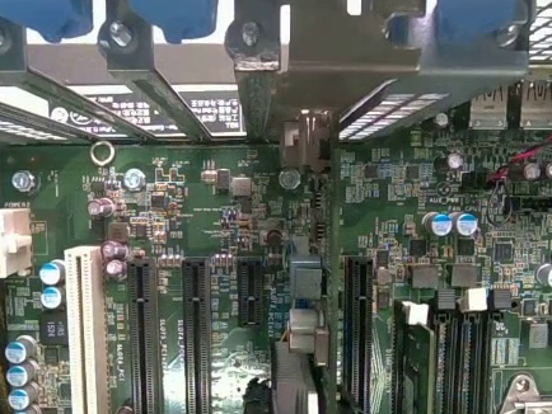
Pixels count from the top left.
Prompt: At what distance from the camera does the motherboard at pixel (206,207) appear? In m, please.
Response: 0.190 m

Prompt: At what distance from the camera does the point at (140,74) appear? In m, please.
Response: 0.086 m

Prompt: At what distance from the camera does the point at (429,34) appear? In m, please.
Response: 0.080 m

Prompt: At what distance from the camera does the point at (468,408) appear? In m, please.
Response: 0.194 m

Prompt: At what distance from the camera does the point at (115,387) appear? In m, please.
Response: 0.188 m

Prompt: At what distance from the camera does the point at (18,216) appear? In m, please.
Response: 0.178 m

